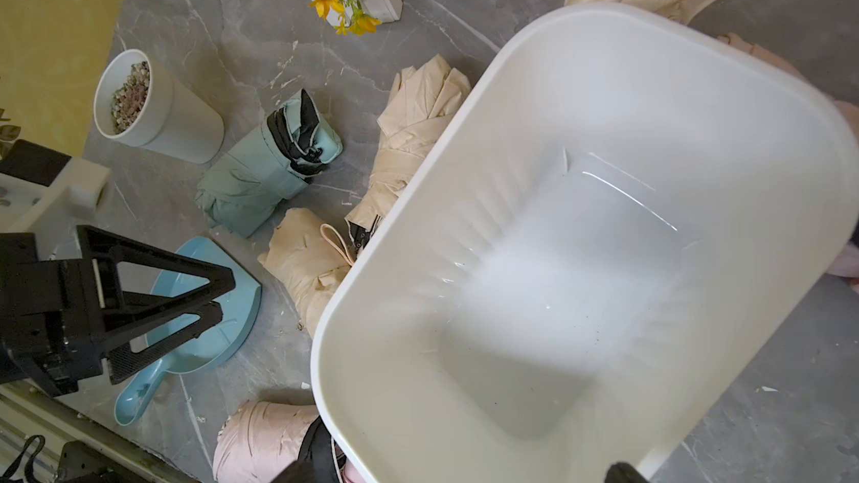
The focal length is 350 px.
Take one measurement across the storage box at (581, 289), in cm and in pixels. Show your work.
Real span ≈ 16.5 cm
Opposite edges: (425, 160), (716, 401)
Apparent span = √((716 − 425)² + (401 − 160)²) = 378 px
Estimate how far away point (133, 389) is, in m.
0.395
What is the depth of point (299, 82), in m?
0.412
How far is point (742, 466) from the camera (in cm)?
23.7
